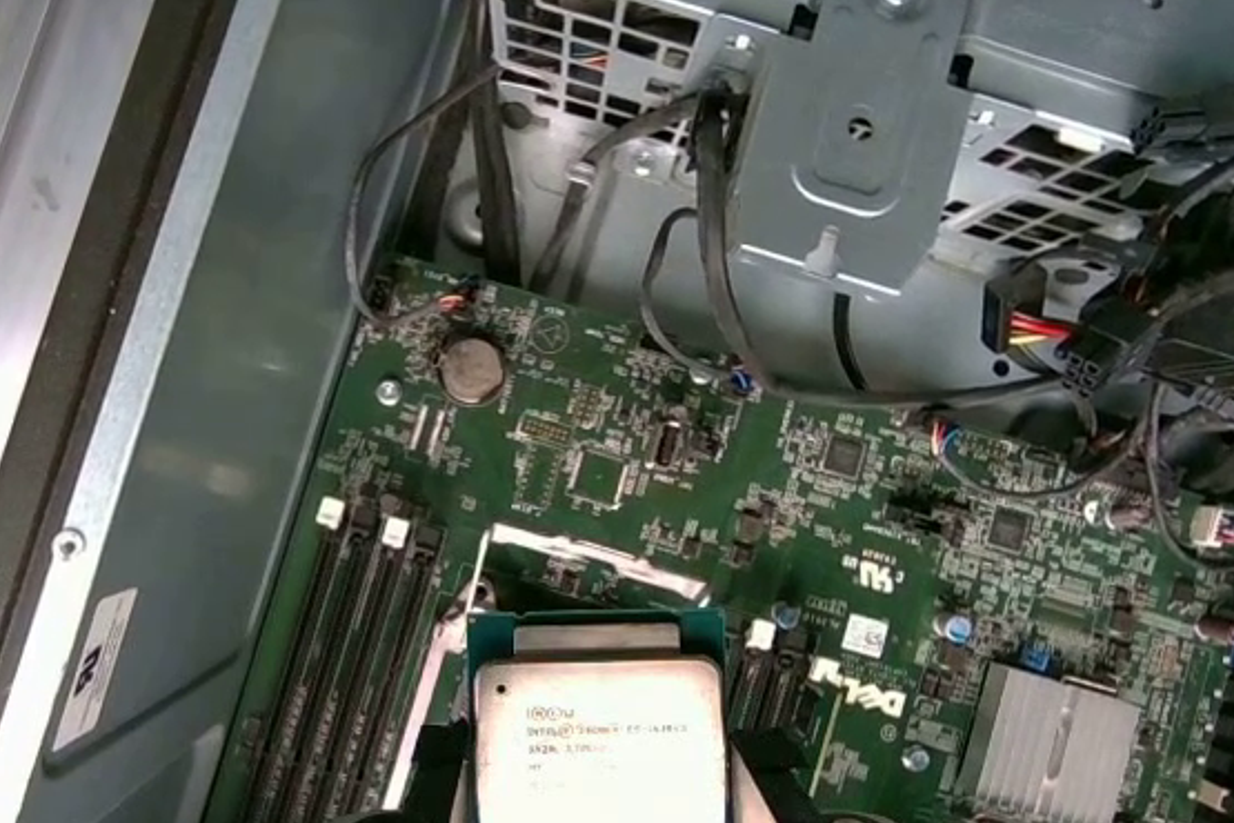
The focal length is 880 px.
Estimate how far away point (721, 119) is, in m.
0.22
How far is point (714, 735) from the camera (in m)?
0.15
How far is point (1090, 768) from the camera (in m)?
0.27
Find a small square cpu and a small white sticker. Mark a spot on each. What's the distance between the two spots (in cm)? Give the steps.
Small square cpu: pixel (599, 717), depth ≈ 14.5 cm
Small white sticker: pixel (114, 610), depth ≈ 17.2 cm
Difference across the image ≈ 9.4 cm
Depth difference = 17.2 - 14.5 = 2.7 cm
Total distance = sqrt(difference across the image^2 + depth difference^2) = sqrt(9.4^2 + 2.7^2) = 9.8 cm
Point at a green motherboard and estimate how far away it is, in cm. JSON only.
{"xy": [874, 583], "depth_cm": 28.2}
